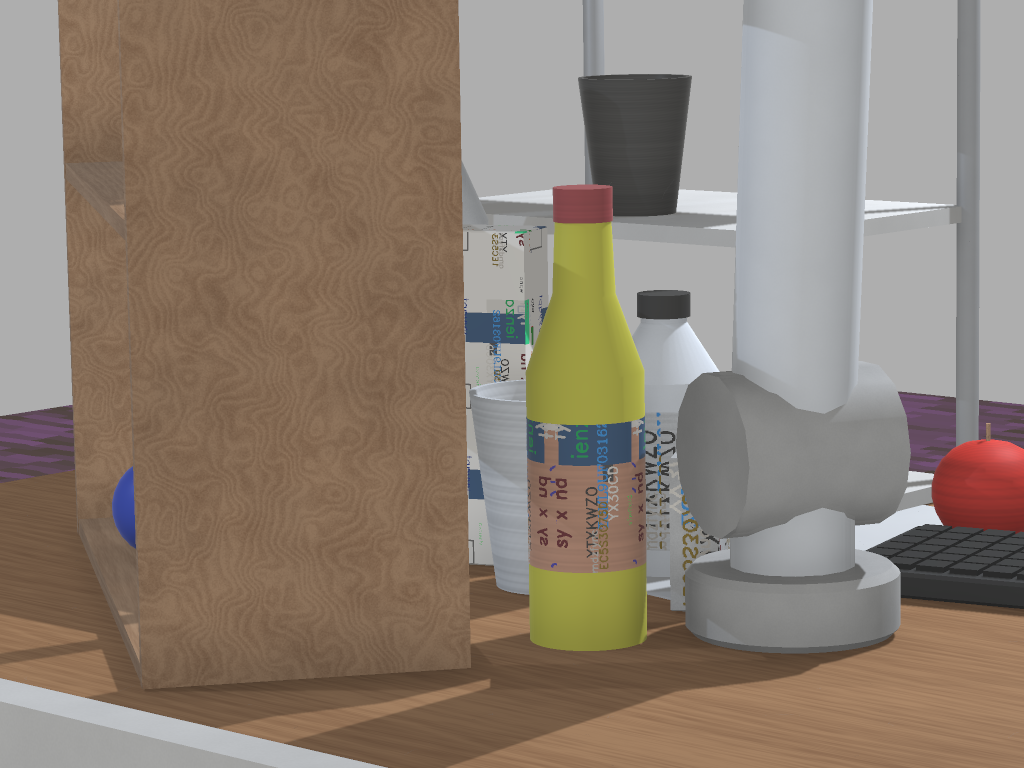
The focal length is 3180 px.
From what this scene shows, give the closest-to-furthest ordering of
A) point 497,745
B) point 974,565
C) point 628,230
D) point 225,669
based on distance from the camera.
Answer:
1. point 497,745
2. point 225,669
3. point 974,565
4. point 628,230

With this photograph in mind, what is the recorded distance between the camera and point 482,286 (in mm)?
1787

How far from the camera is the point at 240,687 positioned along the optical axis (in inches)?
60.46

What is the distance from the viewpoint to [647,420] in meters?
1.760

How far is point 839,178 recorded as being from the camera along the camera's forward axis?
5.120ft

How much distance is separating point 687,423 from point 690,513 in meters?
0.068

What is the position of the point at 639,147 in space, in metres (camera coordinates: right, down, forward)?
(0.077, -0.144, 1.935)

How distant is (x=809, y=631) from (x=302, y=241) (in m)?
0.318

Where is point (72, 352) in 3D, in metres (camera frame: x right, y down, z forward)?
(-0.263, -0.019, 1.907)

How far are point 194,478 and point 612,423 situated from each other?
0.700ft

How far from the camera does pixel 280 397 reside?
152.5 centimetres

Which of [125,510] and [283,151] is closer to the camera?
[283,151]

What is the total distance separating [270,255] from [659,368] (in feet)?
1.046

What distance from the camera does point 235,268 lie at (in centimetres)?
151.2

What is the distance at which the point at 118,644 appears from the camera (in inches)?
64.26

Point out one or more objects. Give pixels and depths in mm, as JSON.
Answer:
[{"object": "cup", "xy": [636, 138], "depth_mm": 1934}]

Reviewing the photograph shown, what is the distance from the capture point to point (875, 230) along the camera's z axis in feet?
6.275
